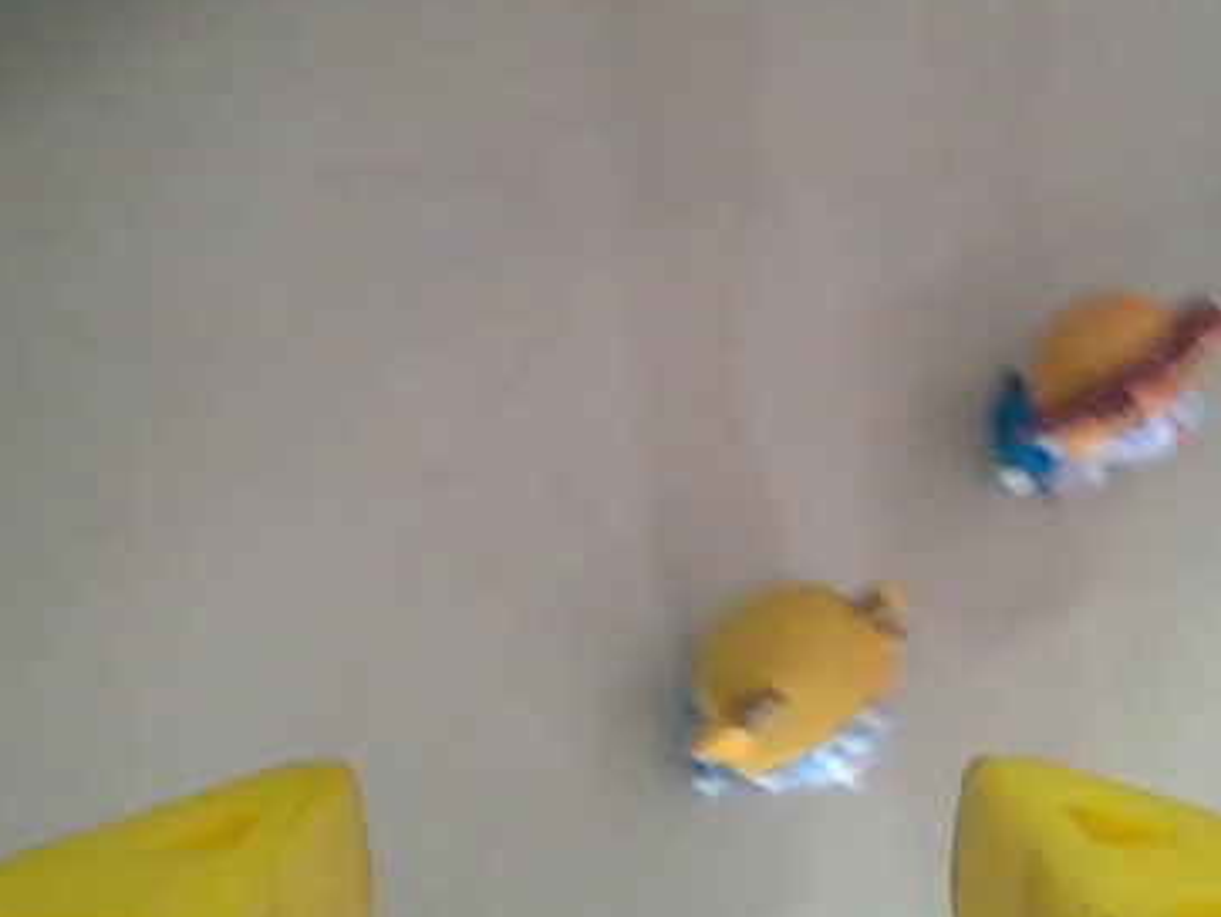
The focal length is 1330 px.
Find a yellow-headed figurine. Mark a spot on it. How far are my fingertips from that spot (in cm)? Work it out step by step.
Where the fingertips would meet: pixel (661, 828), depth ≈ 9.4 cm
Yellow-headed figurine: pixel (1104, 396), depth ≈ 20.8 cm
Ahead = object depth - fingertip depth = 20.8 - 9.4 = 11.4 cm
Right of the fingertips ≈ 7.2 cm
Down from the fingertips ≈ -2.5 cm
Total distance = √(ahead² + right² + down²) = √(11.4² + 7.2² + (-2.5)²) = 13.7 cm
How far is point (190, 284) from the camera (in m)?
0.222
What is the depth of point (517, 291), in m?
0.235
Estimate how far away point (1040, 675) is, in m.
0.233
